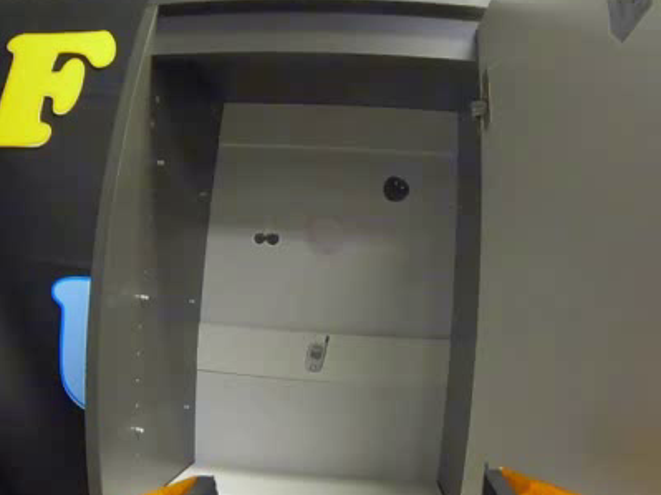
Which one's nearer, the cabinet seen at (318, 295) or the open door seen at (658, 295)?
the open door
Report the depth value at the spot at (264, 297).
roughly 28.8 inches
Let me know the depth of the spot at (14, 158).
roughly 31.2 inches
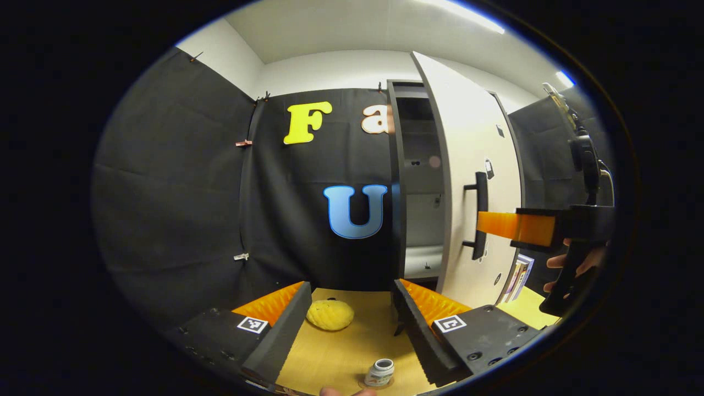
Which one's nearer, the cabinet seen at (419, 187) or the spot at (300, 175)?
the cabinet seen at (419, 187)
Report the depth value at the spot at (261, 165).
roughly 35.3 inches
Let me know the depth of the spot at (212, 191).
roughly 25.7 inches
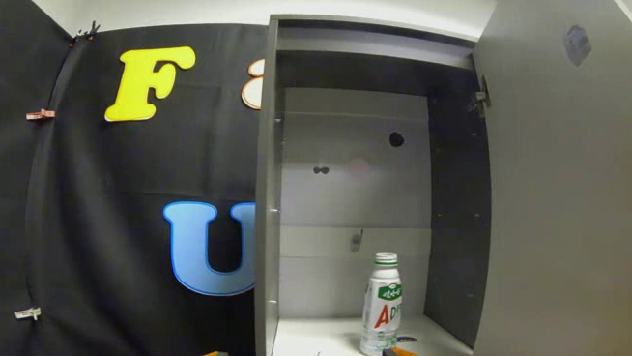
Which one's nearer, the white bottle seen at (381, 305) or the cabinet seen at (266, 225)?
the cabinet
Report the depth value at the spot at (529, 247).
roughly 13.1 inches
Let me know the depth of the spot at (517, 305).
roughly 12.9 inches
